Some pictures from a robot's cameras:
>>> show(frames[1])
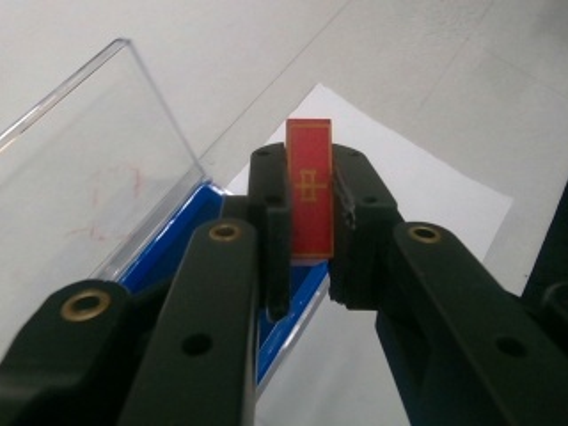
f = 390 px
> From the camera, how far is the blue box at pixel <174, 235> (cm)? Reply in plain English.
The camera is 19.5 centimeters from the blue box at pixel <174, 235>.
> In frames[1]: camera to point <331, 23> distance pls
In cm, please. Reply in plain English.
Close to 28.7 centimeters.
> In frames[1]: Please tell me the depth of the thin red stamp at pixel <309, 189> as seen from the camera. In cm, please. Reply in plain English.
About 10.4 centimeters from the camera.
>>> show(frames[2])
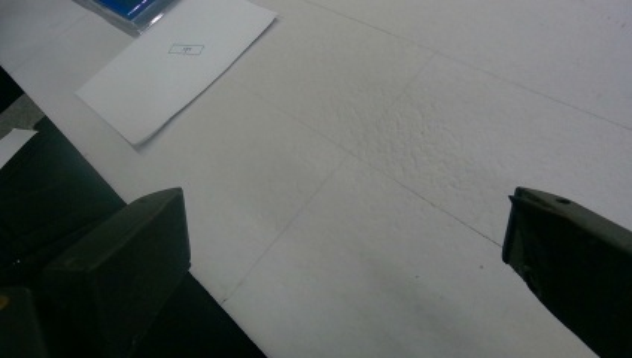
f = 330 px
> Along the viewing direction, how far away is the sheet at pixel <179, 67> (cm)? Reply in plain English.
It's roughly 24.8 centimeters from the lens.
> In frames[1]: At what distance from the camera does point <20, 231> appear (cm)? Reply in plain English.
Close to 20.1 centimeters.
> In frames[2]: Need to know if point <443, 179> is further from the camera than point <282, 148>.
no
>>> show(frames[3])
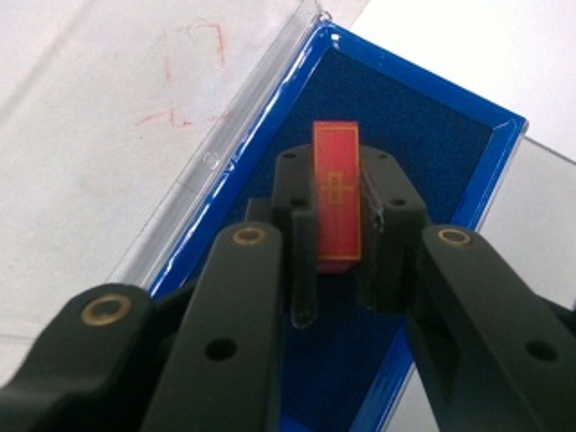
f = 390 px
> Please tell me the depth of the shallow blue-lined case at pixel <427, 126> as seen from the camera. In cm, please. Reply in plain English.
13.5 centimeters or so.
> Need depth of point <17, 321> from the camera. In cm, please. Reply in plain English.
13.9 centimeters, roughly.
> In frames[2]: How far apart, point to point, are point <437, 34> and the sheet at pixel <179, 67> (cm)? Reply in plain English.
They're about 18.9 centimeters apart.
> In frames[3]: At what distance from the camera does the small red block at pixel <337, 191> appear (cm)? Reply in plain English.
It's 10.3 centimeters away.
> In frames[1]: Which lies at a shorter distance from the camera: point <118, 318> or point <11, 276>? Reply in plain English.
The closer one is point <118, 318>.
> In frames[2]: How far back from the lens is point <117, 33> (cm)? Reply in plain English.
Point <117, 33> sits about 28.5 centimeters away.
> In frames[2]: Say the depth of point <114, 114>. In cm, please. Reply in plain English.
It's 23.8 centimeters away.
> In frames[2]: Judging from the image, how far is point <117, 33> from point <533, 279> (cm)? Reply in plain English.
Roughly 34.4 centimeters.
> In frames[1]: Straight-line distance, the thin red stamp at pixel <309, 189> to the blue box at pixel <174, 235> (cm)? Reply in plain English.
Around 11.2 centimeters.
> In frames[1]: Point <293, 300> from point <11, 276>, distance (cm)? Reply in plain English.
Somewhere around 14.4 centimeters.
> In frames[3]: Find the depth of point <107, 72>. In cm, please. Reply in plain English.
I'd say 15.8 centimeters.
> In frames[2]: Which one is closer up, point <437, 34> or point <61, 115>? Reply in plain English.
Point <437, 34> is nearer.
